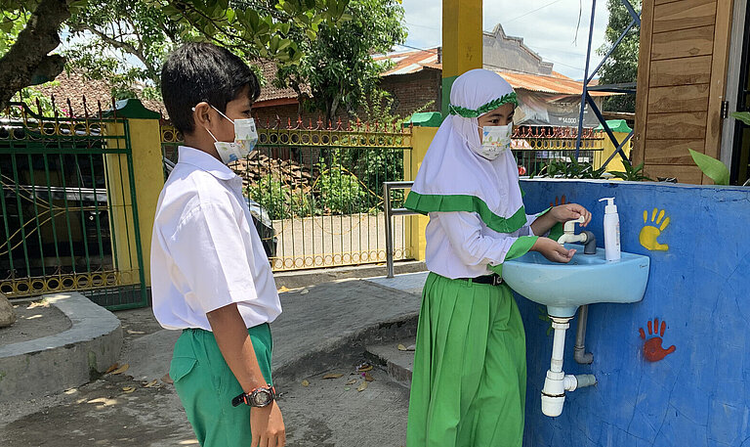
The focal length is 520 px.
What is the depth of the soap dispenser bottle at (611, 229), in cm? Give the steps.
Edges: (607, 197), (614, 261)
Physical size: about 20.9 cm
Size in the image = sqrt((614 - 607)^2 + (261 - 197)^2) = 64 px
Depth = focal length * physical size / size in the image = 520 * 20.9 / 64 = 169.8 cm
